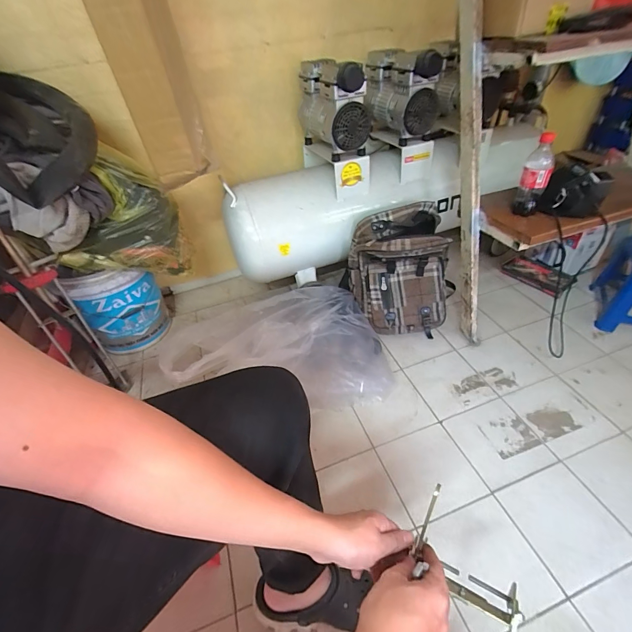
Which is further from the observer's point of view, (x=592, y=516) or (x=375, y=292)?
(x=375, y=292)

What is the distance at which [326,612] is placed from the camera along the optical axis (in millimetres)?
578

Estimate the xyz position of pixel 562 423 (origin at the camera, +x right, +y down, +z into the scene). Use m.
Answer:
(0.620, 0.270, 0.850)

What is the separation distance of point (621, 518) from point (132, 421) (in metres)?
0.93

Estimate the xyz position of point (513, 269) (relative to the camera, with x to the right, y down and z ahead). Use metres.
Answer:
(0.749, -0.177, 1.278)

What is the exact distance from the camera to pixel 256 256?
1126 millimetres

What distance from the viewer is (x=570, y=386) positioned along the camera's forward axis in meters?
0.92

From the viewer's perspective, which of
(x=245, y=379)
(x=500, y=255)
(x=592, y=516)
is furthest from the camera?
(x=500, y=255)

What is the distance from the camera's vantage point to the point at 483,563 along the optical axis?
67.2 cm

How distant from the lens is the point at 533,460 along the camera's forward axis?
31.39 inches

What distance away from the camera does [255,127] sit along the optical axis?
1146 millimetres

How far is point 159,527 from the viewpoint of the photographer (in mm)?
295

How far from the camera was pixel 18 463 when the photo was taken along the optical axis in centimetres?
21.5

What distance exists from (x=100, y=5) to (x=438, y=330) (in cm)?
111.9

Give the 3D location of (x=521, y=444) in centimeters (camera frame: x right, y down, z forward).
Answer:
(50.6, 31.6, 83.0)

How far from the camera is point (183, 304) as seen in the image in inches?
55.19

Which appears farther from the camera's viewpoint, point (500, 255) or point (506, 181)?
point (500, 255)

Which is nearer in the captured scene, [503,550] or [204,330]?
[503,550]

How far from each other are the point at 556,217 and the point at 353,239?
21.23 inches

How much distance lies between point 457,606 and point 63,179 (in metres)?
1.16

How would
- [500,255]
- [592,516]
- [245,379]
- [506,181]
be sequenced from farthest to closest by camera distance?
[500,255] > [506,181] > [592,516] > [245,379]

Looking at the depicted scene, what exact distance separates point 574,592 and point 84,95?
1.59 meters

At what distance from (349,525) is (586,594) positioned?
1.905 ft
